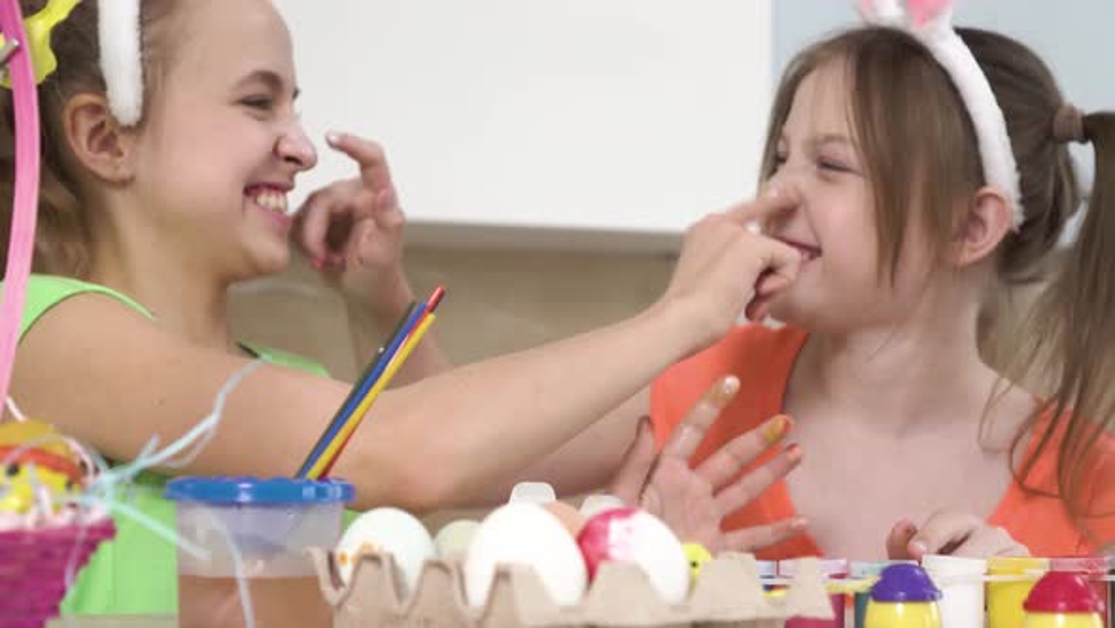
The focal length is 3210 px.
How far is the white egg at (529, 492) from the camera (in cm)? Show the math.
Edges: (509, 492), (556, 494)
Actual size ≈ 2.1 cm
Size in pixels = √((556 - 509)² + (494 - 492)²) = 47 px
Depth = focal length · actual size / size in pixels = 3210 · 2.1 / 47 = 143.4 cm
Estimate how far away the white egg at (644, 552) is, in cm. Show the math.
Edges: (582, 555), (686, 555)
Actual size ≈ 4.0 cm
Size in pixels = 686 - 582 = 104 px
Depth = focal length · actual size / size in pixels = 3210 · 4.0 / 104 = 123.5 cm
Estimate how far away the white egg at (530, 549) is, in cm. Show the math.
Edges: (462, 565), (586, 566)
Actual size ≈ 4.7 cm
Size in pixels = √((586 - 462)² + (566 - 565)²) = 124 px
Depth = focal length · actual size / size in pixels = 3210 · 4.7 / 124 = 121.7 cm
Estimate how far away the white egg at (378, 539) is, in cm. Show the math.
Edges: (334, 551), (434, 551)
Actual size ≈ 4.1 cm
Size in pixels = 434 - 334 = 100 px
Depth = focal length · actual size / size in pixels = 3210 · 4.1 / 100 = 131.6 cm
